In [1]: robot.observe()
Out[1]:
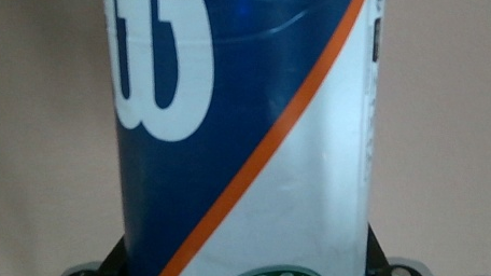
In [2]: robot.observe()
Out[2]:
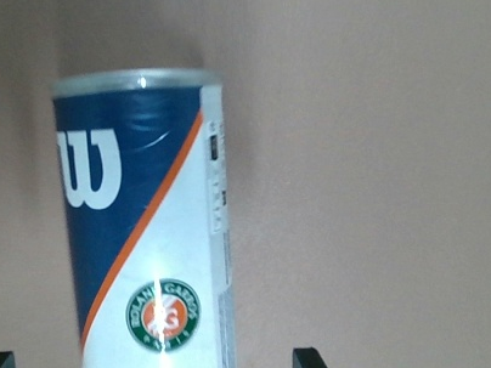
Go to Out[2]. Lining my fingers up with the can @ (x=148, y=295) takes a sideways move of 0.2 centimeters left.
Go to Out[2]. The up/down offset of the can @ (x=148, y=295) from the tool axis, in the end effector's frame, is 2.3 centimeters up.
